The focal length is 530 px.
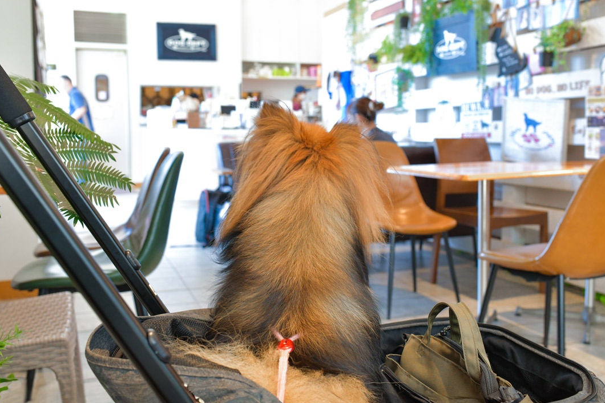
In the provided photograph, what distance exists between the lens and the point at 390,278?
306cm

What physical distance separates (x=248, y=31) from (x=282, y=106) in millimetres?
10824

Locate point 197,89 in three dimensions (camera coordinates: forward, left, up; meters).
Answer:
(11.00, 2.17, 2.31)

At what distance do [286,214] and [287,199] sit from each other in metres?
0.03

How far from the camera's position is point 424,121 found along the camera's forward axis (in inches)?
268

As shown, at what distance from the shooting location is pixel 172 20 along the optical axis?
10.5 meters

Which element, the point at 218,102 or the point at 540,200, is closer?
the point at 540,200

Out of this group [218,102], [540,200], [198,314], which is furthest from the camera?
[218,102]

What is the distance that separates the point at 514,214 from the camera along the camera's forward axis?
3.64 meters

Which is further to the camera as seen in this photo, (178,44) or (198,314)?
(178,44)

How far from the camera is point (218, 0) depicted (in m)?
10.8

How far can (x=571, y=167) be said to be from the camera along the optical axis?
10.0ft

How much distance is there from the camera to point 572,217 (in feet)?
7.00

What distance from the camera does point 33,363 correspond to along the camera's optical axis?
1.37 metres

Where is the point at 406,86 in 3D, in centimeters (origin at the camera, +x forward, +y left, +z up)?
(687, -134, 149)

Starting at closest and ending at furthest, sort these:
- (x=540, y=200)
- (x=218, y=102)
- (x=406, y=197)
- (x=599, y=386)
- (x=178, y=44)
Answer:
(x=599, y=386) < (x=406, y=197) < (x=540, y=200) < (x=218, y=102) < (x=178, y=44)

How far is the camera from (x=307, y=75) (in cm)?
1197

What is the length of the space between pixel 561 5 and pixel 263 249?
15.1 feet

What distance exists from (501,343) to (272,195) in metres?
0.52

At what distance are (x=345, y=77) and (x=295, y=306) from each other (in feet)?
27.1

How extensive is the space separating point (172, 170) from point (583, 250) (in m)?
1.75

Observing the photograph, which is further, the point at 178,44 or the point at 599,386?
the point at 178,44

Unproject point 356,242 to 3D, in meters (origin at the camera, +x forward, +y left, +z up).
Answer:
(0.90, -0.09, -0.07)
